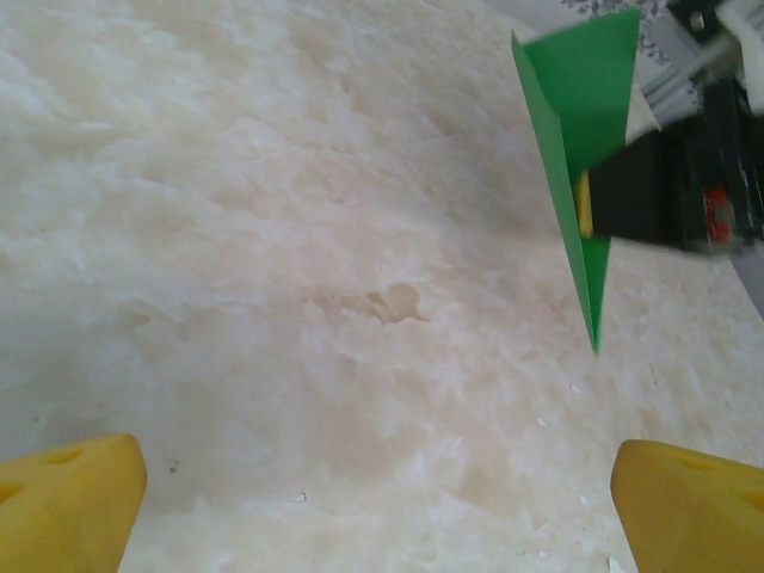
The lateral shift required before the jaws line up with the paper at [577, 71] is 116 mm to the right.
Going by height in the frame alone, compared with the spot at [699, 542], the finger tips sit higher.
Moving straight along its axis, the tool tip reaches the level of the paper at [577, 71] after 231 mm.
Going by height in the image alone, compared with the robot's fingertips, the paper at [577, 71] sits higher.
